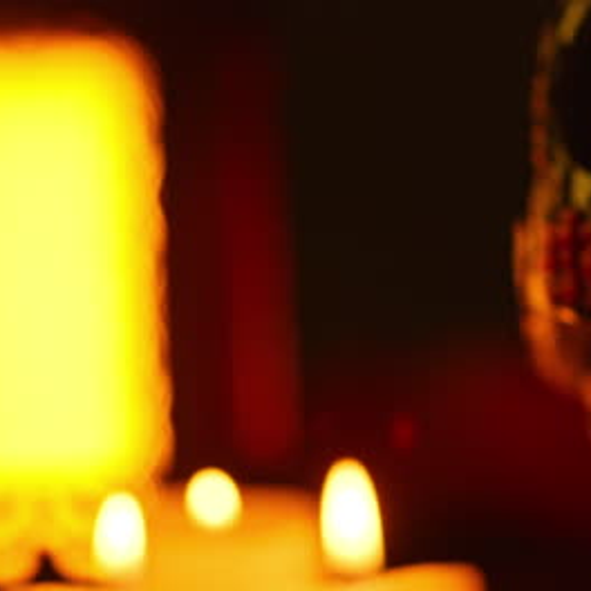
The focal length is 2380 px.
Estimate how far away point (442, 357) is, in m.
0.609
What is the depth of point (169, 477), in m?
0.645
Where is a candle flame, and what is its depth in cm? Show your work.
Pixel: (350, 522)
Opposite edges: (345, 460), (357, 576)
Apparent size = sqrt((357 - 345)^2 + (576 - 460)^2) = 117 px
Real size: about 2.4 cm
Distance = focal length * real size / apparent size = 2380 * 2.4 / 117 = 48.8 cm
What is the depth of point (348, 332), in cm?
62.3
